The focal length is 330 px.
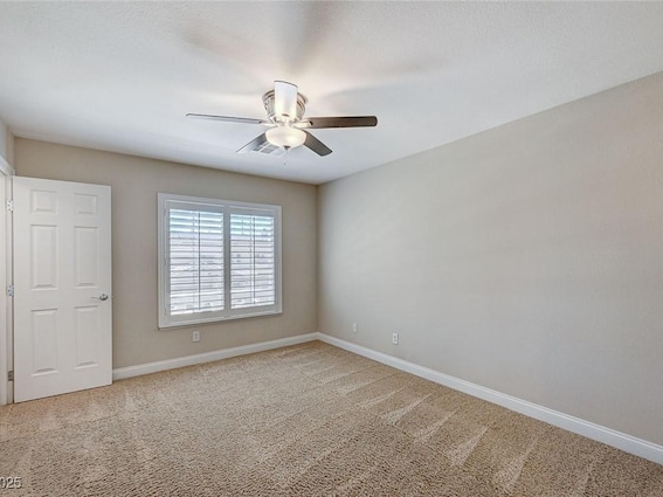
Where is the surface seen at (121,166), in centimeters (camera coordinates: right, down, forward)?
(-243, -94, 377)

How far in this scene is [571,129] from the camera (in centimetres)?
260

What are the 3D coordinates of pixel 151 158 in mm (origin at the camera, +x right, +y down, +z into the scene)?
(-2174, -1087, 3947)

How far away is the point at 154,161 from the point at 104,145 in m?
0.57

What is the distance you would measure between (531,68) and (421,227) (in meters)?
1.91

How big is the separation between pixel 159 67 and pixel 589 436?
4.01 meters

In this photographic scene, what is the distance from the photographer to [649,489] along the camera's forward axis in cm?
197

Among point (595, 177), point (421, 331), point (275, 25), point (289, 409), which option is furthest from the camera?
point (421, 331)

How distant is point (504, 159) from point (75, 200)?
426 cm

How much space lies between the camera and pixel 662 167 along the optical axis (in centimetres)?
219

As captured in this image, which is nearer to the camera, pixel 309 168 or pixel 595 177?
pixel 595 177

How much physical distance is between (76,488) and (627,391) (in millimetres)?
3659

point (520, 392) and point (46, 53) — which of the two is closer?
point (46, 53)

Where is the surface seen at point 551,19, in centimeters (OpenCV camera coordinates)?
(114, -119, 170)

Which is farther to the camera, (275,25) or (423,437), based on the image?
(423,437)

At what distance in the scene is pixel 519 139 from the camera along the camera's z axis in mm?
2909

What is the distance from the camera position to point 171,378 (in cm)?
372

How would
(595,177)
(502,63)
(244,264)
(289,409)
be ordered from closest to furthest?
(502,63)
(595,177)
(289,409)
(244,264)

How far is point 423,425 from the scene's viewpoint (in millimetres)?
2702

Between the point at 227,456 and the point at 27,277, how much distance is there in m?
2.63

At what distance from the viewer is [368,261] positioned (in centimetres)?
447

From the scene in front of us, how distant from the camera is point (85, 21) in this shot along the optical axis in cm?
168

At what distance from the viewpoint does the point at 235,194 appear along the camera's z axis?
4.57 meters
